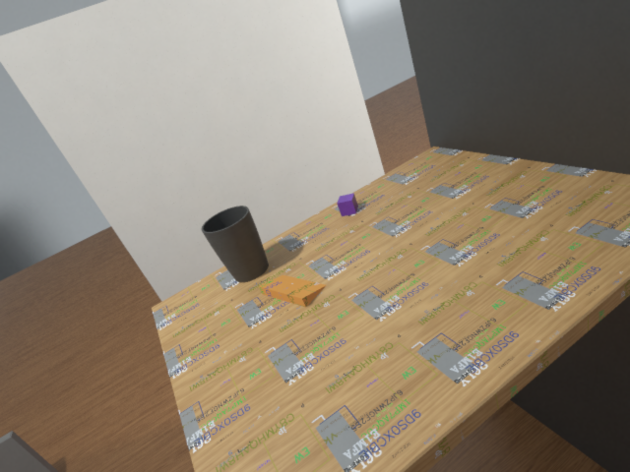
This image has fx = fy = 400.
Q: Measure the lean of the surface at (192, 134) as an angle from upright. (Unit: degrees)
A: 0 deg
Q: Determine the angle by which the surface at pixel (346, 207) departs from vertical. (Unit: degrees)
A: 0 deg
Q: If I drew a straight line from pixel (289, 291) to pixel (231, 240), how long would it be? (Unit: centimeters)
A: 14.4 centimetres
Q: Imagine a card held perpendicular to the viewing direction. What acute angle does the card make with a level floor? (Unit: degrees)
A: 63 deg
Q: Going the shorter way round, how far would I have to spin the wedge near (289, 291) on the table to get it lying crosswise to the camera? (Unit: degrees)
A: 40 deg
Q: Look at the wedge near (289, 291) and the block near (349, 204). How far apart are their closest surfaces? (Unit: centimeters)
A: 20.3 centimetres
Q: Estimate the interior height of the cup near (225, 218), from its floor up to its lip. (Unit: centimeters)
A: 12.0 centimetres
